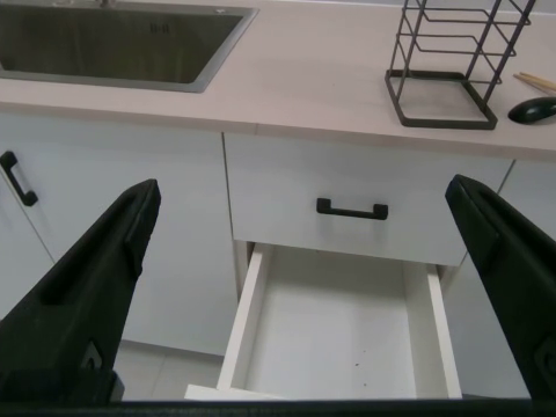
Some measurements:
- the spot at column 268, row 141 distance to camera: 51.2 centimeters
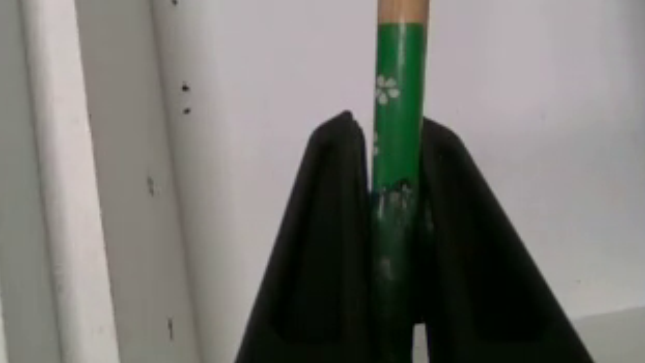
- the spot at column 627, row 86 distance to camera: 36.0 centimeters
